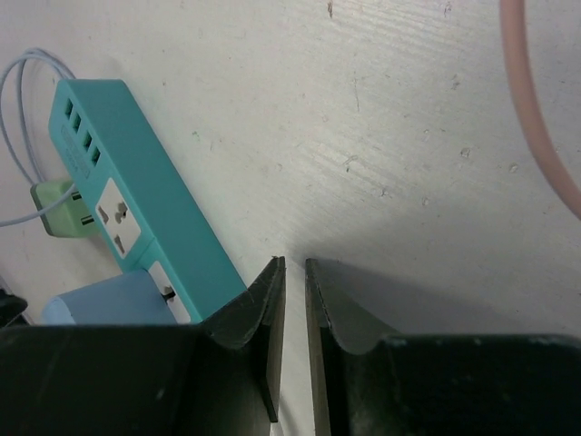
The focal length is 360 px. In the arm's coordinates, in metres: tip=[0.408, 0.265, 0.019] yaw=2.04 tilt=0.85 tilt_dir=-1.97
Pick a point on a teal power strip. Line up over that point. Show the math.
Teal power strip: at (150, 220)
Where the gripper would land: (305, 261)
Offset right in the image ≈ -0.072 m
Offset up in the image ≈ 0.013 m
Image right, in the arm's axes = (cos(yaw), sin(yaw)) = (cos(2.04), sin(2.04)) = (-0.452, 0.892)
Image up, in the arm's axes = (-sin(yaw), cos(yaw)) = (-0.892, -0.452)
Move = offset right · image right + offset up · image up = -0.072 · (-0.452, 0.892) + 0.013 · (-0.892, -0.452) = (0.021, -0.070) m
Target = tip + move = (0.408, 0.265) + (0.021, -0.070) = (0.429, 0.195) m
Length of the move = √(0.021² + (-0.070)²) = 0.073 m
Lined up before the move (within 0.02 m)? 0.073 ≥ 0.02, so no
